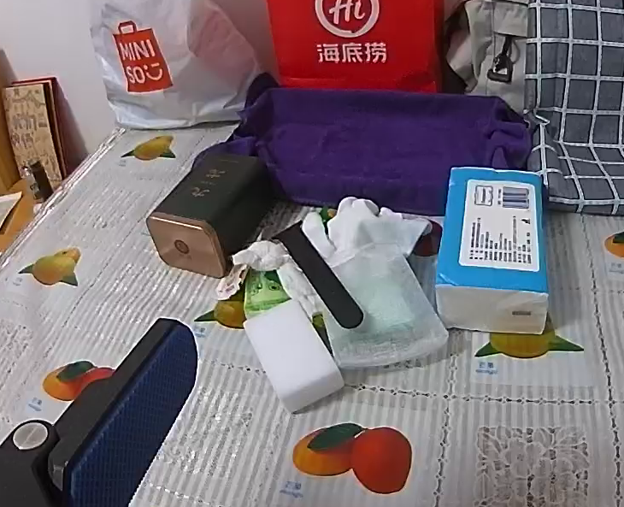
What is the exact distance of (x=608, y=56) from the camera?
52.1 cm

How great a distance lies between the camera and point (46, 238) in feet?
1.974

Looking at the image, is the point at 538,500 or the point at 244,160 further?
the point at 244,160

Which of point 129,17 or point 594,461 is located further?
point 129,17

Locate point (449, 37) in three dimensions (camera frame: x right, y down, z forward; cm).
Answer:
(18.8, -30.4, 68.0)

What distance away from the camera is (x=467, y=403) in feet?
1.229

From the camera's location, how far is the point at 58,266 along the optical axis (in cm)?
56.0

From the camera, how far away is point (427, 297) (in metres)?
0.460

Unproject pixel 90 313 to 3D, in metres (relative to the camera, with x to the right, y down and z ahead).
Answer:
(-0.226, 0.066, 0.500)

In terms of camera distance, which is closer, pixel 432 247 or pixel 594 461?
pixel 594 461

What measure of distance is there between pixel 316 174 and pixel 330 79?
0.711 ft

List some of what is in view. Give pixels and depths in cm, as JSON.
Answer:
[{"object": "blue tissue pack", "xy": [491, 243], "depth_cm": 41.3}, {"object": "red paper bag", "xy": [355, 3], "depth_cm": 62.0}, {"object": "white sponge", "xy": [295, 354], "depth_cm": 39.7}, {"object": "purple cloth tray", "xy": [376, 140], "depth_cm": 65.9}]

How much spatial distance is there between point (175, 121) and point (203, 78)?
9.2 cm

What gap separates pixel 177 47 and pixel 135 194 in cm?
19.6

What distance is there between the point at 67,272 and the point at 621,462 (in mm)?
560

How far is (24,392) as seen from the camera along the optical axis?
1.419ft

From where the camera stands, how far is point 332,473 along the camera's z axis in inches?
13.91

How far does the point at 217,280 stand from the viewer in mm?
518
